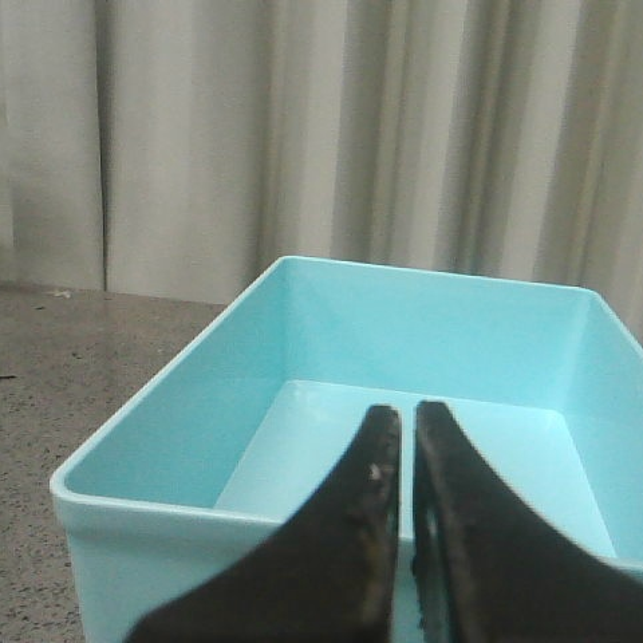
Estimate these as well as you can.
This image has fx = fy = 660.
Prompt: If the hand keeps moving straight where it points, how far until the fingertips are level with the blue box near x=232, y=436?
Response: approximately 240 millimeters

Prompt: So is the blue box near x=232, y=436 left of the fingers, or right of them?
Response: left

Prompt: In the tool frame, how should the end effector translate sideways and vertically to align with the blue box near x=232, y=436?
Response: left: 99 millimeters and down: 143 millimeters

